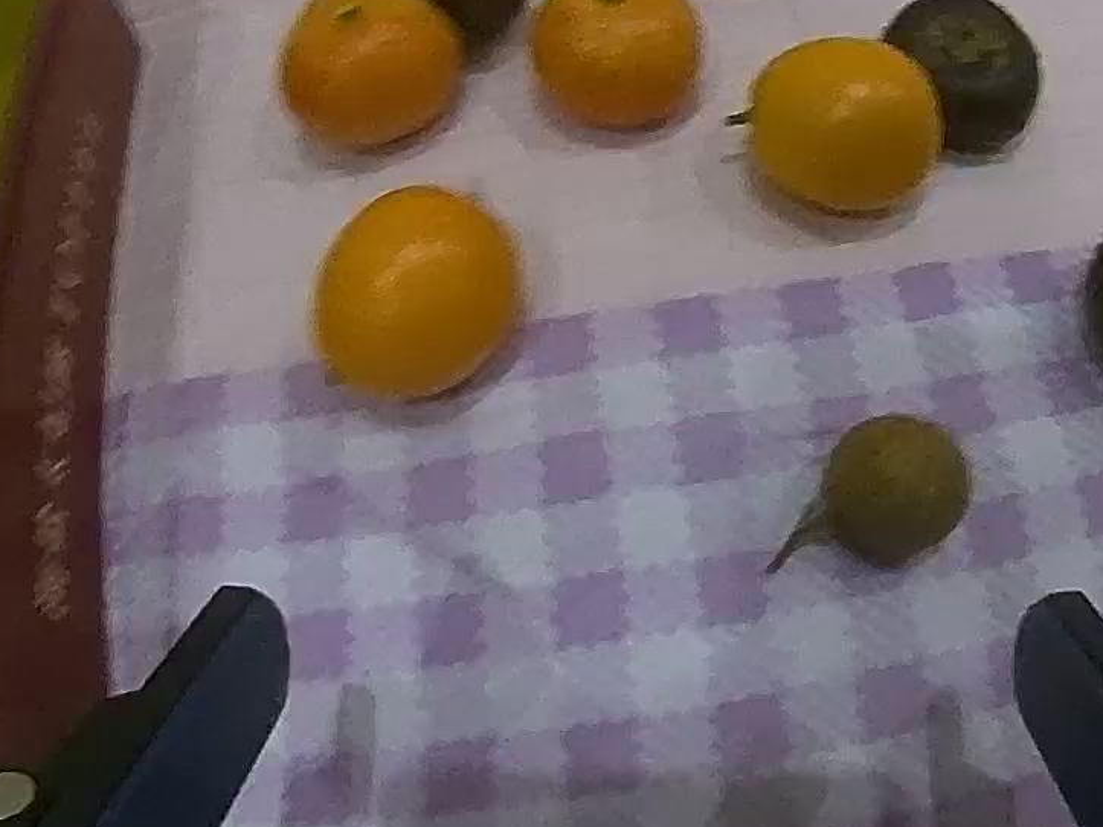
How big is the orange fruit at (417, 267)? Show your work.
Actual span ~ 3.8 cm
Edges: (417, 186), (417, 399)
Span in pixels = 399 - 186 = 213 px
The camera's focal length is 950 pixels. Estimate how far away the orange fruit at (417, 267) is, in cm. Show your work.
Depth = focal length * actual span / span in pixels = 950 * 3.8 / 213 = 16.9 cm
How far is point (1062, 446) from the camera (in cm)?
17.6
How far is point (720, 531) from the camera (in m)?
0.169
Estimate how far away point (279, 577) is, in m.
0.164
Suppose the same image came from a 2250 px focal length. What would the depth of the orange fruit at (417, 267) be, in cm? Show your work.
Depth = focal length * actual span / span in pixels = 2250 * 3.8 / 213 = 40.1 cm
